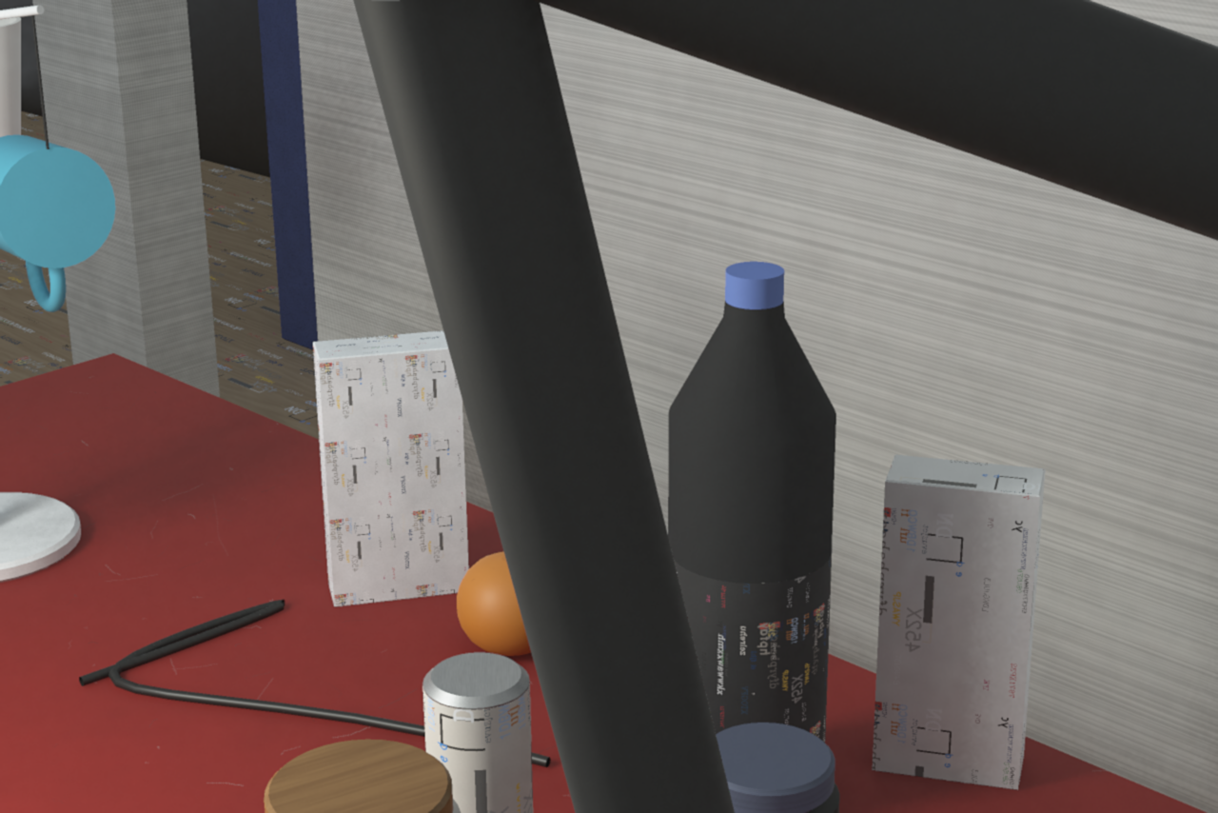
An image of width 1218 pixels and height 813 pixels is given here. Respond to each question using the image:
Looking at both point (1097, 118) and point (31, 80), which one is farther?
point (31, 80)

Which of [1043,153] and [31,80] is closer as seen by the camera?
[1043,153]

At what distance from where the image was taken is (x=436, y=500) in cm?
137.2

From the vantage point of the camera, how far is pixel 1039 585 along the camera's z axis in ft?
4.874

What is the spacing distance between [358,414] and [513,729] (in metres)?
0.378

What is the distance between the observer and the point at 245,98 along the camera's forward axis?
4939mm

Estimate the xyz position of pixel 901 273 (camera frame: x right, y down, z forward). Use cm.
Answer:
(21.3, -9.7, 149.7)

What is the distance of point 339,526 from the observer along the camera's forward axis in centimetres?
136.3

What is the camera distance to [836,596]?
1631 mm

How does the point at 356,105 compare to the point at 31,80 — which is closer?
the point at 356,105

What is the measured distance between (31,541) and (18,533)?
0.060 ft

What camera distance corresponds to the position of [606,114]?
5.469ft

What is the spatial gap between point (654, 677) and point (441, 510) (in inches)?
29.87

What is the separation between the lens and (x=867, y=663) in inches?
64.08

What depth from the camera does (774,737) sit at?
94.2 centimetres

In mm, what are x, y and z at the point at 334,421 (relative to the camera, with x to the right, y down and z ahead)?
(-178, 10, 1335)

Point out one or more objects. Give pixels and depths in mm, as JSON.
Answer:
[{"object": "mug", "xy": [51, 210], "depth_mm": 1299}]

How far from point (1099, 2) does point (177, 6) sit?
1.818 meters
